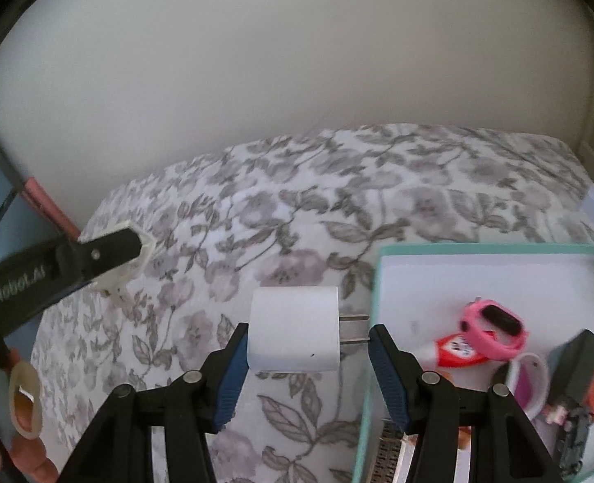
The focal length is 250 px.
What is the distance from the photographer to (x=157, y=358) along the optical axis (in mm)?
245

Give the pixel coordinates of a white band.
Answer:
(533,377)

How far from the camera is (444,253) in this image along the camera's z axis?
0.197 metres

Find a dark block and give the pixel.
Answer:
(575,367)

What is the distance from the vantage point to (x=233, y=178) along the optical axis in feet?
1.355

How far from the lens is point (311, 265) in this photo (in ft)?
0.845

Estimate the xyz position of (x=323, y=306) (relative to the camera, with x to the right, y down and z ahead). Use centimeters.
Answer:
(1.2, 3.0, 11.2)

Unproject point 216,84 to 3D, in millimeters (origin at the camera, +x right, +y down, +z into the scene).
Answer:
(-163, -318, 418)

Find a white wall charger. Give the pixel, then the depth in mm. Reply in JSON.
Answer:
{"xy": [294, 330], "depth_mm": 106}

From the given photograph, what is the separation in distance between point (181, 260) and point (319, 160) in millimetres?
248

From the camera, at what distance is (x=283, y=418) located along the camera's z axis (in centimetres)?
17.3

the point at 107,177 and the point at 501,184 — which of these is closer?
the point at 501,184

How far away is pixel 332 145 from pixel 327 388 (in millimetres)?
341

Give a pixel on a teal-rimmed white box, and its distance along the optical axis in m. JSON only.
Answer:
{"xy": [489, 248], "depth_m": 0.178}

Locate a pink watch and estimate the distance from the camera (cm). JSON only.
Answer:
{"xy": [493, 334], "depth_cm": 13.9}

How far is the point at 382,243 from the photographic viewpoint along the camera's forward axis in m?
0.244

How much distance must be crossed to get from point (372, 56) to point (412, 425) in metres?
0.459

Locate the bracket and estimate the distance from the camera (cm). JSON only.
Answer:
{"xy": [119, 280], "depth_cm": 12.3}

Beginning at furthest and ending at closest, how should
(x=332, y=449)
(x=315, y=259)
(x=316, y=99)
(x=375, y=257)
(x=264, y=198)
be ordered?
(x=316, y=99) → (x=264, y=198) → (x=315, y=259) → (x=375, y=257) → (x=332, y=449)

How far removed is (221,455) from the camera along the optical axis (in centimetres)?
16.1

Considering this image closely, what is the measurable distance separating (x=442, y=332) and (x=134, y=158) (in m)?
0.806

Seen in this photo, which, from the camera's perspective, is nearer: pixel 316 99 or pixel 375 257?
pixel 375 257

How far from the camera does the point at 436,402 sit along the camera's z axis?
0.186ft
